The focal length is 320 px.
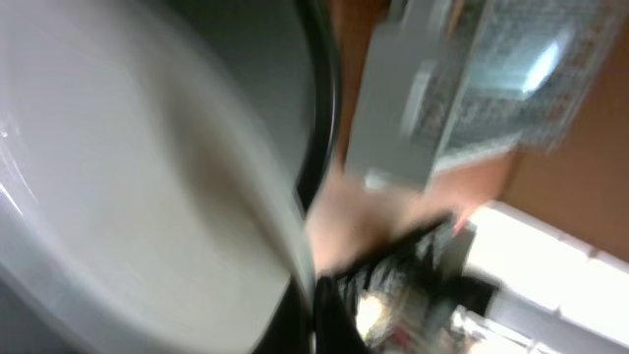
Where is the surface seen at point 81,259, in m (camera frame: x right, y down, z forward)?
(-0.125, 0.043, 0.168)

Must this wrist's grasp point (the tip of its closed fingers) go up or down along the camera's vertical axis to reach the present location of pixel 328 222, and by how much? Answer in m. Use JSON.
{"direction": "down", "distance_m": 0.025}

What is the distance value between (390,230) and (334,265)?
0.434 feet

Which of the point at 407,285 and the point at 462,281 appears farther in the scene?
the point at 407,285

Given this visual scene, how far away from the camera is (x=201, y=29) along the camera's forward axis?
0.217 m

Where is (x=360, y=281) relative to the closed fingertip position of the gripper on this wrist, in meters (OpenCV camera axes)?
(0.069, 0.126, 0.394)

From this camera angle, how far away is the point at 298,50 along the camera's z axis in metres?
0.273

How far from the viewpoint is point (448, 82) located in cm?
28.0

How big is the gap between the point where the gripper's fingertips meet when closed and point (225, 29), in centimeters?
20.3

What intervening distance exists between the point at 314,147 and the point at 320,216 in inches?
4.25

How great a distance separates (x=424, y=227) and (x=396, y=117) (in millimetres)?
384

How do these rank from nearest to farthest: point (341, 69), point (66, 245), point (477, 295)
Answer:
point (66, 245) → point (341, 69) → point (477, 295)

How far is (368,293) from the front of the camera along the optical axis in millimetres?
514

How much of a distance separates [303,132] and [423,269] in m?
0.348

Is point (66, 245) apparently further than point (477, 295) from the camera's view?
No

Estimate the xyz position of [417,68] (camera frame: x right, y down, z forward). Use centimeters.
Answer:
(9.5, -10.2, 29.8)

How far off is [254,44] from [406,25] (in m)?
0.149

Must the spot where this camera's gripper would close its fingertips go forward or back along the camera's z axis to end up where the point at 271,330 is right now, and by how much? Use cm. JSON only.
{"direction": "back", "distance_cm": 3.2}

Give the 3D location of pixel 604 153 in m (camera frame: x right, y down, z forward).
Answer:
(0.686, -0.056, 0.749)

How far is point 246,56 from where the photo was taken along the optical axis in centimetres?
24.6

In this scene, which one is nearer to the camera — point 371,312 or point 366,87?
point 366,87

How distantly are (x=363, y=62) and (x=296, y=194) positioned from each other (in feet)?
0.511

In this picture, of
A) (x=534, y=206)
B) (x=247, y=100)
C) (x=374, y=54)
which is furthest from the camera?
(x=534, y=206)

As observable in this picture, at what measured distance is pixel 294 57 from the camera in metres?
0.274

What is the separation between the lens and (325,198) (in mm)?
390

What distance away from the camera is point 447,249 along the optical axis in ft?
2.101

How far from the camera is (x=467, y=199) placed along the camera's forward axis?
753 millimetres
